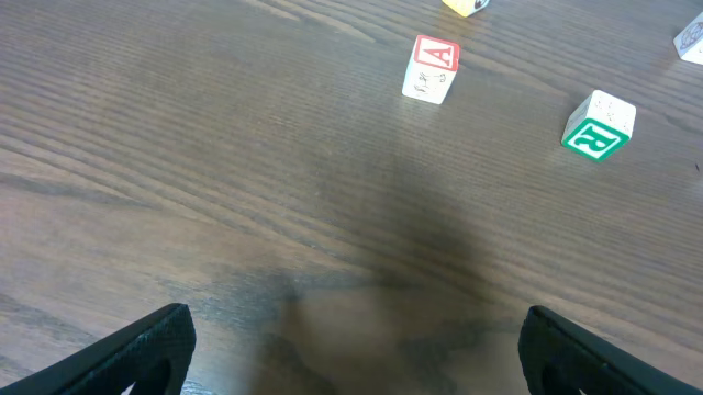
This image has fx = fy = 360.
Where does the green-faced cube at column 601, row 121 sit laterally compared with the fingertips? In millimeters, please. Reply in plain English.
Laterally, the green-faced cube at column 601, row 121 lies away from the gripper tips by 158mm to the right.
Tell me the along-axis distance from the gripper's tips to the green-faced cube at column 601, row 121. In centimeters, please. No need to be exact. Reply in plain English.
Along where the gripper points, the separation between its tips and the green-faced cube at column 601, row 121 is 15cm.
